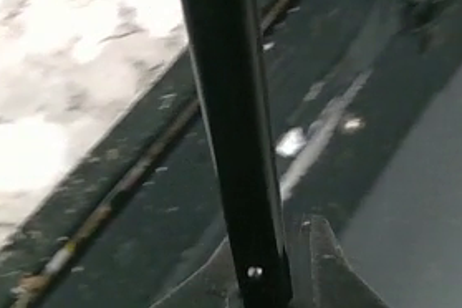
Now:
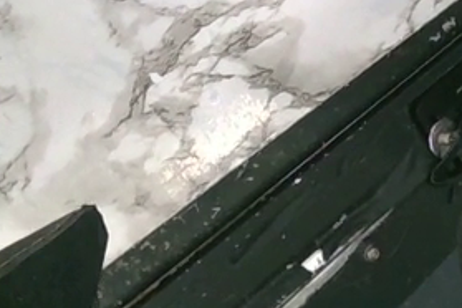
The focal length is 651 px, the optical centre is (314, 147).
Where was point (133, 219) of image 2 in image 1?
[71, 129]
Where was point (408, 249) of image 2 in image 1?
[385, 112]
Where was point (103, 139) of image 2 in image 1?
[8, 21]
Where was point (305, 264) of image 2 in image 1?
[280, 148]
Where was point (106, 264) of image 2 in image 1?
[44, 196]
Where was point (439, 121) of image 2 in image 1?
out of view
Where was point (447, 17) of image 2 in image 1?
out of view
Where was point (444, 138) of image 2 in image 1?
out of view
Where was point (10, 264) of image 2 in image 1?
on the gripper
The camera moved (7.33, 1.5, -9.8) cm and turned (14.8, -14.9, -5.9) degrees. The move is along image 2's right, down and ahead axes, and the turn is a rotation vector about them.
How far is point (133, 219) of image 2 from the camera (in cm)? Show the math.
Same point in image 1: (71, 129)
Lens distortion: small
Without the rotation = (71, 129) rotated by (-14.8, 14.9, 5.9) degrees = (242, 281)
Shift in x = 242 - 133 = 109 px
Pixels from centre = 242 - 314 = -72 px
Depth = (focal length * move right - pixels from centre * move ahead) / shift = (651 * 7.33 - (-72) * (-9.8)) / 109 = (4771.83 - 705.6) / 109 = 4066.23 / 109 = 37.3 cm
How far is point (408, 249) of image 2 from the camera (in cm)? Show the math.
Same point in image 1: (385, 112)
Lens distortion: small
Without the rotation = (385, 112) rotated by (-14.8, 14.9, 5.9) degrees = (564, 304)
Shift in x = 564 - 408 = 156 px
Pixels from centre = 564 - 314 = 250 px
Depth = (focal length * move right - pixels from centre * move ahead) / shift = (651 * 7.33 - 250 * (-9.8)) / 156 = (4771.83 - (-2450)) / 156 = 7221.83 / 156 = 46.3 cm
